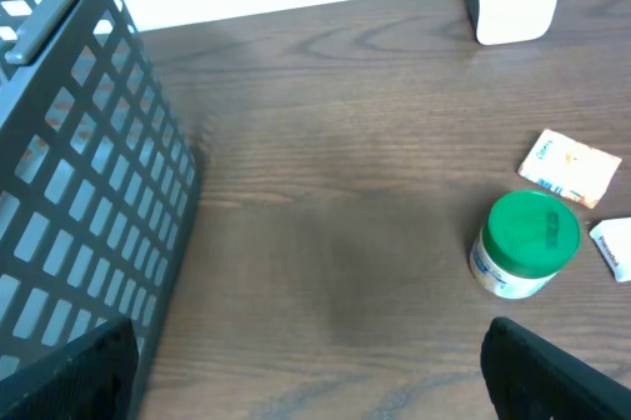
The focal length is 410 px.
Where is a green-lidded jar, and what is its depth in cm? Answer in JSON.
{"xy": [526, 244], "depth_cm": 30.4}
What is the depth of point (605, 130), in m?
0.432
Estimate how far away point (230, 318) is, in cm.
39.8
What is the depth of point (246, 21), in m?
0.627
